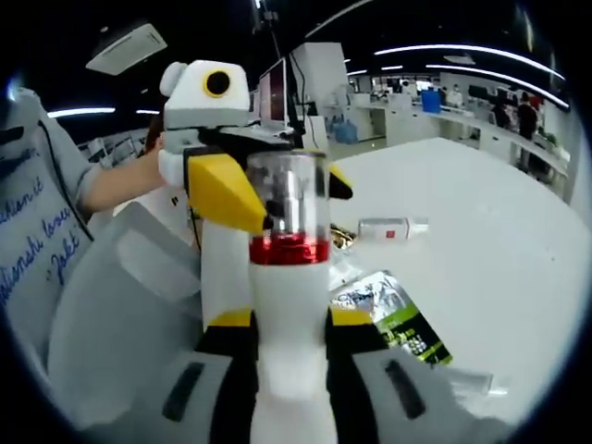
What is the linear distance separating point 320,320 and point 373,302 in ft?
0.49

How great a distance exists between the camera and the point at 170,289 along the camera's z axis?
0.28 metres

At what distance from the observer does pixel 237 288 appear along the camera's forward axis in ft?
0.89

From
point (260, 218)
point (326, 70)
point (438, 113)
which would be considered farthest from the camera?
point (326, 70)

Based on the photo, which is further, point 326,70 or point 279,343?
point 326,70

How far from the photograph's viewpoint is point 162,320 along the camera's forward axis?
0.23m

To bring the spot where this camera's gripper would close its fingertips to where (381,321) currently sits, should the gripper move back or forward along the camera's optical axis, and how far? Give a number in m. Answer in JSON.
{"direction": "forward", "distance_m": 0.053}

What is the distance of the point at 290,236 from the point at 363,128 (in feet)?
12.23

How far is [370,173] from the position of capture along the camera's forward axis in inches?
19.78

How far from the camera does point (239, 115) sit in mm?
154

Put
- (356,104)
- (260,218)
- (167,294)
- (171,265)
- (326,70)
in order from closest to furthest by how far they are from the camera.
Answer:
(260,218) < (167,294) < (171,265) < (356,104) < (326,70)

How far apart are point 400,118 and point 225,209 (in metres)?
2.93

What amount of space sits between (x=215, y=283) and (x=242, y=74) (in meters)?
0.29

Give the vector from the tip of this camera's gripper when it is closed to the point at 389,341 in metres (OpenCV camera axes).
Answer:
(0.089, 0.071, 0.030)

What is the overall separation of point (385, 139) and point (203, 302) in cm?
390.1

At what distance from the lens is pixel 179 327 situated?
23.8 cm

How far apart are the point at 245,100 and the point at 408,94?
122.70 inches

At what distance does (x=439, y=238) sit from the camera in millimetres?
258

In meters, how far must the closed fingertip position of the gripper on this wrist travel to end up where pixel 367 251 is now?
0.18

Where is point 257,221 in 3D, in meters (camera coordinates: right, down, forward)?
(-0.013, 0.000, 0.068)

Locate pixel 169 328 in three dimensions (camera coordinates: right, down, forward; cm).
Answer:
(-19.6, 17.0, 22.6)

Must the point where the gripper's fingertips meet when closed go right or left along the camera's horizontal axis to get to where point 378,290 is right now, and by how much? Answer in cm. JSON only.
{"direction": "right", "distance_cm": 9.4}

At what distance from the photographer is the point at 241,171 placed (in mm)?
76

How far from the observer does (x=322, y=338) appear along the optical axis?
0.286ft

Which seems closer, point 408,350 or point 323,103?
point 408,350

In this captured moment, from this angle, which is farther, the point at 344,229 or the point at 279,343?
the point at 344,229

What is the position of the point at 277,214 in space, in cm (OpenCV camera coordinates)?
(-0.7, -0.3, 8.1)
